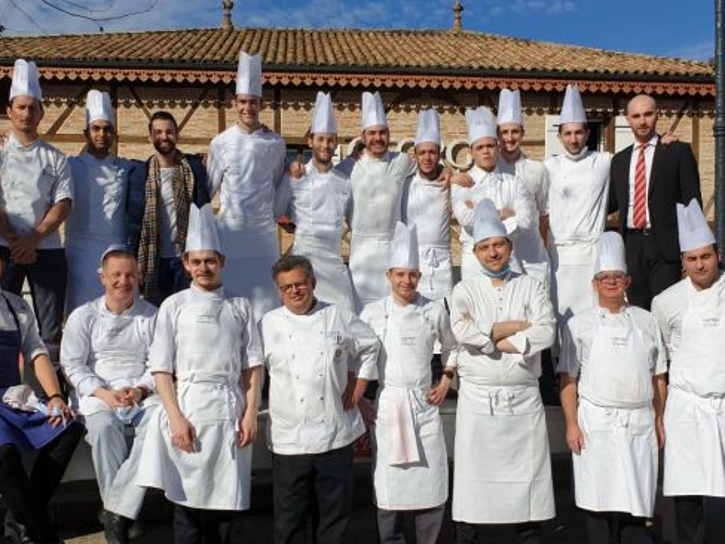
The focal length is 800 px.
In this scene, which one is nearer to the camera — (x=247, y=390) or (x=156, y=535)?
(x=247, y=390)

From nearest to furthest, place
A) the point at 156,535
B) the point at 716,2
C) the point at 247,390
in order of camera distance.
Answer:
the point at 247,390
the point at 156,535
the point at 716,2

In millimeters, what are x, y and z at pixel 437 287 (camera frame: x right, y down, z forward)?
(529, 113, 5667)

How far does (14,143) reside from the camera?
16.5 feet

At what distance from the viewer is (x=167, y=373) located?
383cm

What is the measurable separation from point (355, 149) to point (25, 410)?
10.2 ft

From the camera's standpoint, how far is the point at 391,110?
16.4 metres

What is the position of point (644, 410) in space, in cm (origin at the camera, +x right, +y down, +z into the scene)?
(151, 75, 430)

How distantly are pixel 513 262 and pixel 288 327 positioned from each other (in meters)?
2.12

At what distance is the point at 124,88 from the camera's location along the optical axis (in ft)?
52.2

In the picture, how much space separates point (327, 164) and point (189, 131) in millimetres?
11110

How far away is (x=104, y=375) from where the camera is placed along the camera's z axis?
169 inches

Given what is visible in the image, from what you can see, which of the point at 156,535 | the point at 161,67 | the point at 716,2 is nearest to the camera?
the point at 156,535

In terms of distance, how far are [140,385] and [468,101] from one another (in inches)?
537

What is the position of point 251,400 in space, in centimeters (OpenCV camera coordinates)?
(-55, 64, 390)

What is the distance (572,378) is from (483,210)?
1.06 meters

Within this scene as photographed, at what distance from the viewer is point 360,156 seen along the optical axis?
19.2 feet

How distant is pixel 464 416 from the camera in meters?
4.29

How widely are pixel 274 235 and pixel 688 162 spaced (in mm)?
2855

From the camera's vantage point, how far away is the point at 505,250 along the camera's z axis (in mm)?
4382

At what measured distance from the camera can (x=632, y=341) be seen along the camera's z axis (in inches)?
170

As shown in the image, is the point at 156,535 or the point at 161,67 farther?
the point at 161,67

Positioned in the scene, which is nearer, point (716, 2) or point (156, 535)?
point (156, 535)
